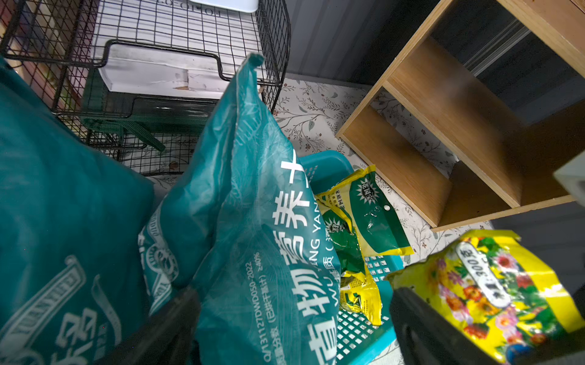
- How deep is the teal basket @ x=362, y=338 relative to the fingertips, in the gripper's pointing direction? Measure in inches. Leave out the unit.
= 3.5
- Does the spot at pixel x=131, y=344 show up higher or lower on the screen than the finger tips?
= lower
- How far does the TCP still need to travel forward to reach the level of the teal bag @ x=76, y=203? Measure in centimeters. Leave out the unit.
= 0.9
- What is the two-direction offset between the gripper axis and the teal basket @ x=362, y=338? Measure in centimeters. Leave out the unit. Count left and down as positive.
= -9.2, 20.4
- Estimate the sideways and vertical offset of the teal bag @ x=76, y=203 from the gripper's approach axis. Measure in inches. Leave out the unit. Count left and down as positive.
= 3.5, -1.7
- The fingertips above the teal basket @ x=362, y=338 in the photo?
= yes
